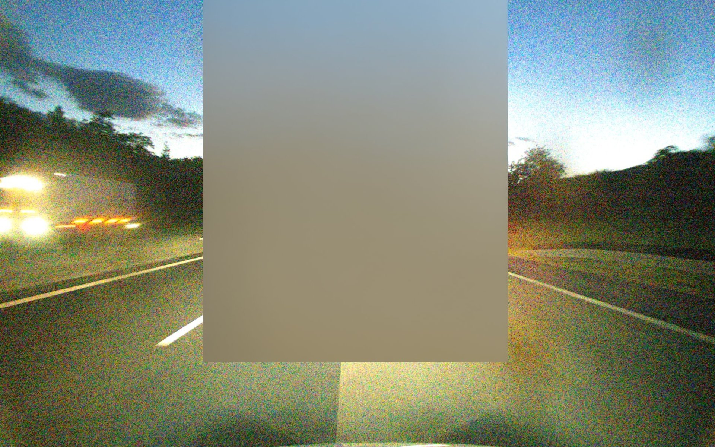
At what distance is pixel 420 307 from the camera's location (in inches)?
436

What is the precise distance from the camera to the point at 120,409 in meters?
4.90

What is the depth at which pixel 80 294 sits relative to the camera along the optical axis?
12.0m

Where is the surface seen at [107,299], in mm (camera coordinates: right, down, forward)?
(-4894, 1447, 11494)

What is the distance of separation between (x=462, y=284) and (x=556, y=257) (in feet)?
38.2

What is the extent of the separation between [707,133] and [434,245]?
12.6 meters

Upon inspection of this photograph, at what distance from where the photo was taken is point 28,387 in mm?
5468

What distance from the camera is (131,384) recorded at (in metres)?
5.61

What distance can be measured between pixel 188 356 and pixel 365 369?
2.08 meters

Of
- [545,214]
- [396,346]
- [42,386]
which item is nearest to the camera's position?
[42,386]

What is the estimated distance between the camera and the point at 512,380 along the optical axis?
5.95 meters

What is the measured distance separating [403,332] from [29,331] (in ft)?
16.7

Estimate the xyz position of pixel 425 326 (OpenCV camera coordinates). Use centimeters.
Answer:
(93, 153, 906)

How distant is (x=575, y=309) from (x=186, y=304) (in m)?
7.10

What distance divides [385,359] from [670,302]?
26.6 ft

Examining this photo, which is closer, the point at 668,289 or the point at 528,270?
the point at 668,289

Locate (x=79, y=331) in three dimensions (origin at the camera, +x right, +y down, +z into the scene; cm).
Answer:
(-393, 147, 831)

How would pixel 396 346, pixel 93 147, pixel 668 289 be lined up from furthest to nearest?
pixel 93 147
pixel 668 289
pixel 396 346

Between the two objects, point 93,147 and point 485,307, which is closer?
point 485,307

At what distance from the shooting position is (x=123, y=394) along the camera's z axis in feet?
17.2

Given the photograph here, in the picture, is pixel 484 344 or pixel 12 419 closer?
pixel 12 419

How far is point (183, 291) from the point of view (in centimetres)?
1299

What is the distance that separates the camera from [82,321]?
8.96 metres
